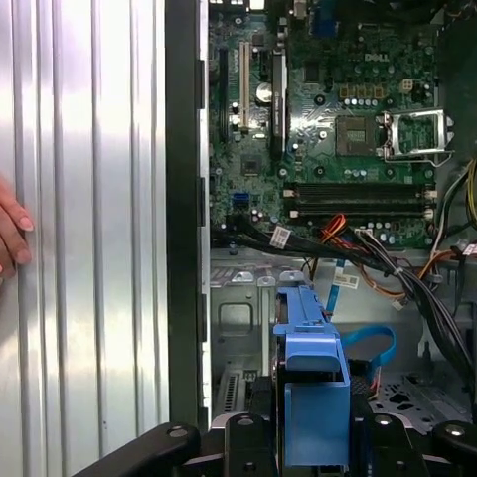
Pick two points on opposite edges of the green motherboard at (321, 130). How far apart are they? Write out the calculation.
Real size ~ 20.4 cm
Endpoints: (317, 227), (326, 32)
Size in pixels = sqrt((326 - 317)**2 + (227 - 32)**2) = 195 px
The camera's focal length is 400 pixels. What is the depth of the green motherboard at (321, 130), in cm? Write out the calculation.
Depth = focal length * real size / size in pixels = 400 * 20.4 / 195 = 41.8 cm
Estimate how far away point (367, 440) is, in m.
0.104
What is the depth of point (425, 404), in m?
0.372
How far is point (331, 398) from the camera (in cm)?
12.4
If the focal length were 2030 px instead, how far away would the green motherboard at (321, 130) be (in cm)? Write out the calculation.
Depth = focal length * real size / size in pixels = 2030 * 20.4 / 195 = 212.4 cm
